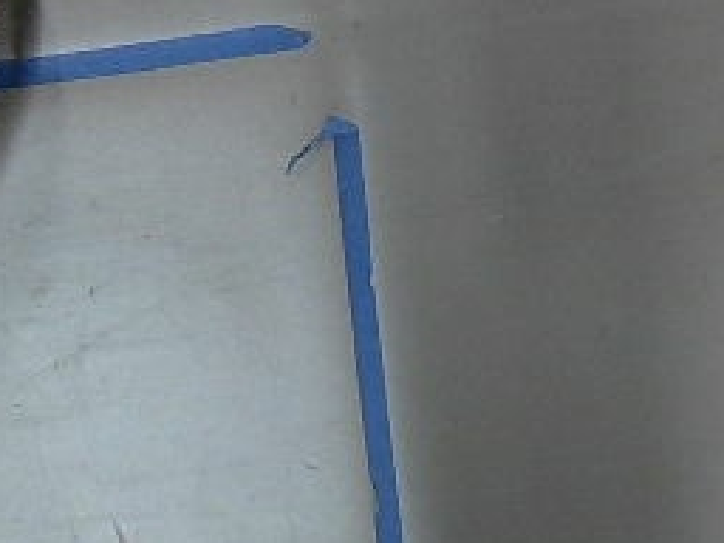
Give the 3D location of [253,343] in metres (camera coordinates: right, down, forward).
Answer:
(-0.040, 0.027, 0.480)

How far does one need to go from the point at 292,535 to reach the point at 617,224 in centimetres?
16.5

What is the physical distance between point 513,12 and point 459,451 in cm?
15.8

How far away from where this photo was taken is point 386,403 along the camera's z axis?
48.4 centimetres

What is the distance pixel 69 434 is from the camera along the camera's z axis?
0.482 m

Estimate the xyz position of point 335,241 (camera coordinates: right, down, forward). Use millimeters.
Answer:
(-10, -11, 477)

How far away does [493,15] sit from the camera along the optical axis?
471mm

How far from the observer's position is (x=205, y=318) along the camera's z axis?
1.571ft

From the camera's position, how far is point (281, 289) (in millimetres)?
478

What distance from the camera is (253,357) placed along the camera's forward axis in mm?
481

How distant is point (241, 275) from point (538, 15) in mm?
139

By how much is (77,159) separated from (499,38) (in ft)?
0.511

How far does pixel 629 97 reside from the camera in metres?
0.475

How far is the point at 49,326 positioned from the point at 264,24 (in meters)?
0.135

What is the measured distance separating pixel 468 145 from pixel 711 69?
0.088 m

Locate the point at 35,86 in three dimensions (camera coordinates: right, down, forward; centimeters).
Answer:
(-11.7, -6.6, 46.8)

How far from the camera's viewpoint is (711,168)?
1.570 feet

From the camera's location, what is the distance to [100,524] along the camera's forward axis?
1.593 ft
